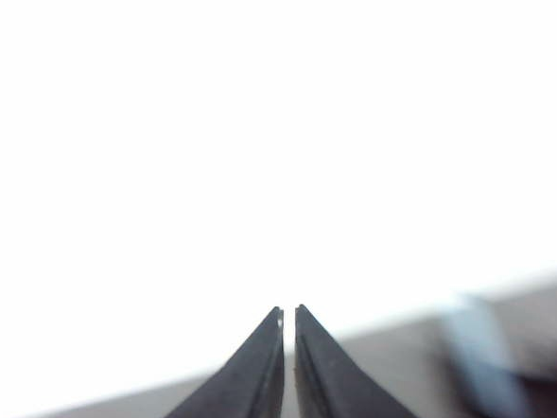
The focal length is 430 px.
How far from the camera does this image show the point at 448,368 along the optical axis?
75.7 centimetres

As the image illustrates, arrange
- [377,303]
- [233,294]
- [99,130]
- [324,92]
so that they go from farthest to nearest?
[377,303] → [233,294] → [324,92] → [99,130]

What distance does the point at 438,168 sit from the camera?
838mm

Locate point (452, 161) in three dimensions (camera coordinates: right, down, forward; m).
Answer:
(0.343, -0.094, 0.841)

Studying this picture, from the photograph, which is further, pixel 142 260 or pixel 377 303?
pixel 377 303

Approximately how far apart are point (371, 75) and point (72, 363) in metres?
0.725

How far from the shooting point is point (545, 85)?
821 millimetres

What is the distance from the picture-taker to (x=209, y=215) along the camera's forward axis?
29.50 inches

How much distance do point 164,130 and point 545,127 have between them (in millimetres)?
742

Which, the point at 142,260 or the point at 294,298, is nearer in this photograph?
the point at 142,260

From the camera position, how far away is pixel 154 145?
70.9 centimetres

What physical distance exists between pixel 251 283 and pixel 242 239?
94 millimetres

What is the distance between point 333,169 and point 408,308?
0.389 metres

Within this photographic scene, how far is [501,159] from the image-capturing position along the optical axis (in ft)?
2.863

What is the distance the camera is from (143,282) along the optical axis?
2.479 ft

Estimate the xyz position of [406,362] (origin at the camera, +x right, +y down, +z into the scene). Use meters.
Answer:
(0.238, 0.287, 0.795)

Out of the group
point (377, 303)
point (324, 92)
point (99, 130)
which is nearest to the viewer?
point (99, 130)

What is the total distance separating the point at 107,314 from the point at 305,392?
0.740 m

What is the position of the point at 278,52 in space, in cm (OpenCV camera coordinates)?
(0.0, -25.5, 70.5)

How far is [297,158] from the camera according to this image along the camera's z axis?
2.488 feet

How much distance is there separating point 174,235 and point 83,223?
14.4cm

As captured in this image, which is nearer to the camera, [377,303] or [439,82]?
[439,82]

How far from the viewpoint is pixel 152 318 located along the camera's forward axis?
2.563ft
